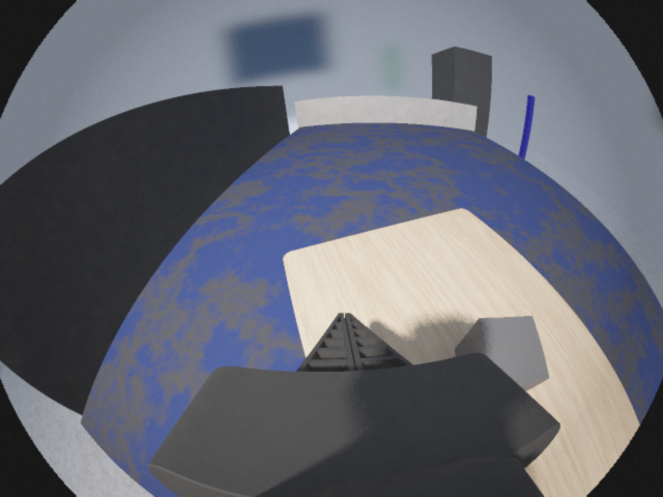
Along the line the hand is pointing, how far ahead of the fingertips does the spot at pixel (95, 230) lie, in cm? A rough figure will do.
9 cm
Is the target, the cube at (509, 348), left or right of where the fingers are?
right
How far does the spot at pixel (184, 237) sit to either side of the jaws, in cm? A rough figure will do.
28 cm left
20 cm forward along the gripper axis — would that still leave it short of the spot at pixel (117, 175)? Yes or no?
no
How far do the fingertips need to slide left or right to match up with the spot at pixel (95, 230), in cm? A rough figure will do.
38 cm left
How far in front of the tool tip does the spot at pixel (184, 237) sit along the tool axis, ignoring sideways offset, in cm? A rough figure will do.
23 cm
